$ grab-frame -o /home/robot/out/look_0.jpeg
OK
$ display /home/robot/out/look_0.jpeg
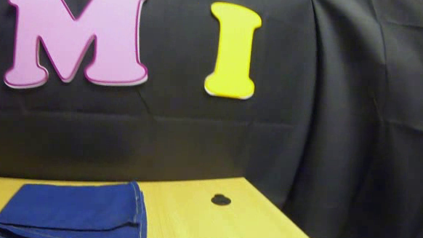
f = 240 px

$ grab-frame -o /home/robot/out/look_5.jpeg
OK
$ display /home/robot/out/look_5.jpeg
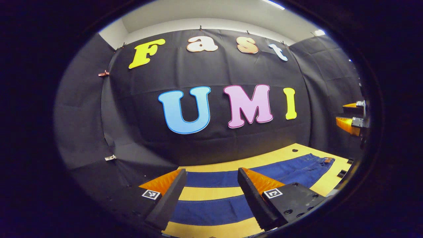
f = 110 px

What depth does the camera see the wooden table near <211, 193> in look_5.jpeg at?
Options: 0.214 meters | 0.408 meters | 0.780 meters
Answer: 0.408 meters
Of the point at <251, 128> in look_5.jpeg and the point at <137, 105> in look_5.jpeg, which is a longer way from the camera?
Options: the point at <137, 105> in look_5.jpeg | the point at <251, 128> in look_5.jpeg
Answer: the point at <251, 128> in look_5.jpeg
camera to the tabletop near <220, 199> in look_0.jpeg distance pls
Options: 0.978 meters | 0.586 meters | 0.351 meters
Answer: 0.586 meters
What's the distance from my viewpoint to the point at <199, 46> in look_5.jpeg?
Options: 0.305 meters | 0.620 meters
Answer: 0.620 meters
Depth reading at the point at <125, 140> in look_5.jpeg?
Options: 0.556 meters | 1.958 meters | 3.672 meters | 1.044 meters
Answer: 0.556 meters
